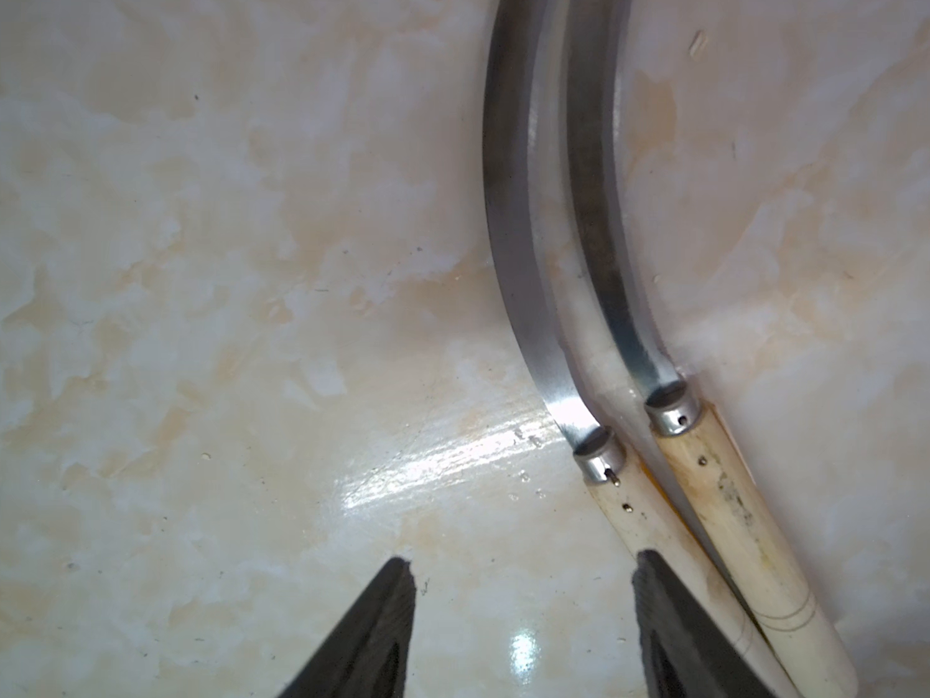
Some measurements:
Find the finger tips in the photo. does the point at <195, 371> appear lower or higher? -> Higher.
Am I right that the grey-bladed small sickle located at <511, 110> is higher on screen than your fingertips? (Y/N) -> Y.
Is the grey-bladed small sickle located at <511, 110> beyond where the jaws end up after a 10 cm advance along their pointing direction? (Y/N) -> N.
